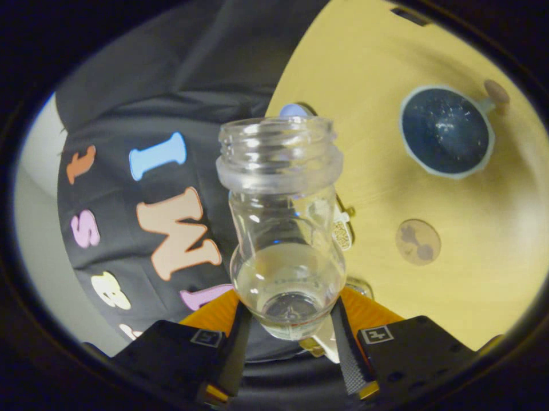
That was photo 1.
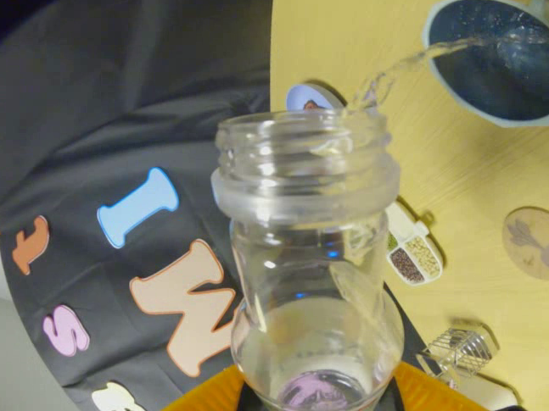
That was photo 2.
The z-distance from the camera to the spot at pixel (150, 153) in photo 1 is 66.1 cm.
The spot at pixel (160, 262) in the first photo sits 60.2 cm from the camera.
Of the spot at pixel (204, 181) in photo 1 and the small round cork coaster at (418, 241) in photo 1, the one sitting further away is the spot at pixel (204, 181) in photo 1.
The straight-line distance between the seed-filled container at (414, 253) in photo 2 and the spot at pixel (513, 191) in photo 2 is 20.3 cm.
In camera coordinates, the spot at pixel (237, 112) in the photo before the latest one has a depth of 74.5 cm.
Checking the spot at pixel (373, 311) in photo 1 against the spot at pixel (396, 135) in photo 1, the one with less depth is the spot at pixel (373, 311) in photo 1.
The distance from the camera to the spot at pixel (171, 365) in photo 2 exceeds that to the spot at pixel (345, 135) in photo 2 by 55.9 cm.
